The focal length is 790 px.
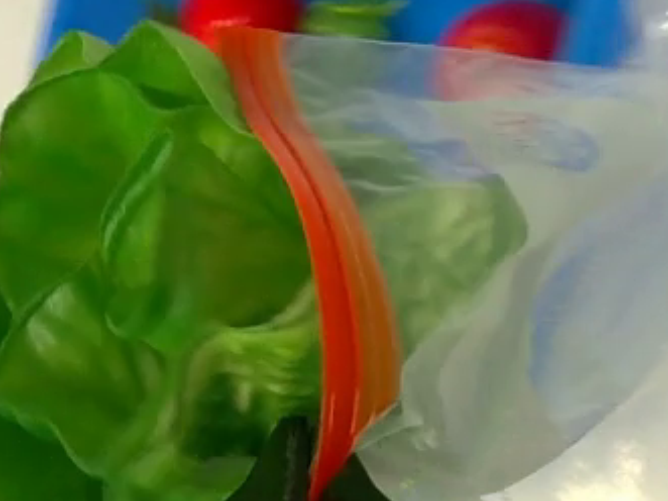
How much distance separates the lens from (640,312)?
391mm

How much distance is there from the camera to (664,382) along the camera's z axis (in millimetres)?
386

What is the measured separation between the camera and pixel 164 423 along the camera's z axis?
0.149 meters

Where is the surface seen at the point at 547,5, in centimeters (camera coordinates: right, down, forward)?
(10.5, -11.9, 40.3)

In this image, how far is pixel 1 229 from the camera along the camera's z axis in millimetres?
164

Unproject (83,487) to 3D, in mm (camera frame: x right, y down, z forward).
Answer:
(-55, 52, 167)

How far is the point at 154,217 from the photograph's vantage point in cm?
14.7

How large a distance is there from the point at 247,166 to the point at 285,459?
59mm

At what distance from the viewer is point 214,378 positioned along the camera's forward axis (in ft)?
0.482

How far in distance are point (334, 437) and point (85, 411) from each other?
0.062 meters

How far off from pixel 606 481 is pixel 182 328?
31.8cm

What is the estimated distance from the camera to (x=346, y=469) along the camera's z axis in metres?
0.113

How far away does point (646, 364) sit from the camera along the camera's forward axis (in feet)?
1.279

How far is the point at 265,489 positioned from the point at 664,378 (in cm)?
33.3

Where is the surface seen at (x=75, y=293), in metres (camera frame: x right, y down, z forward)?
(-0.051, 0.009, 0.155)

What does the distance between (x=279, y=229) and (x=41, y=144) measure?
5.3cm

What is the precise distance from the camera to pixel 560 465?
0.413 m
